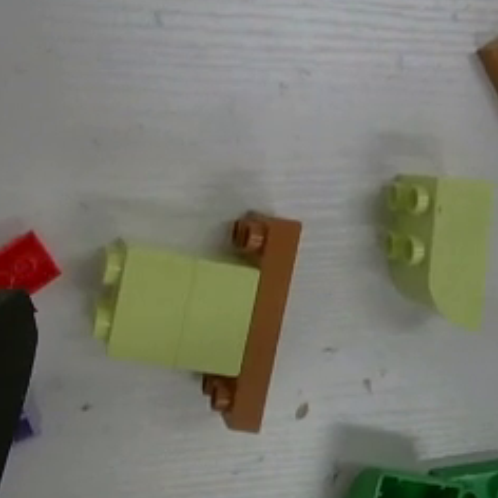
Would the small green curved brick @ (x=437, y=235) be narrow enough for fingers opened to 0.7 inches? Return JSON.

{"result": false}

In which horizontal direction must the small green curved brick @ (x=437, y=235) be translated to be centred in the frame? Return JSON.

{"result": "left"}

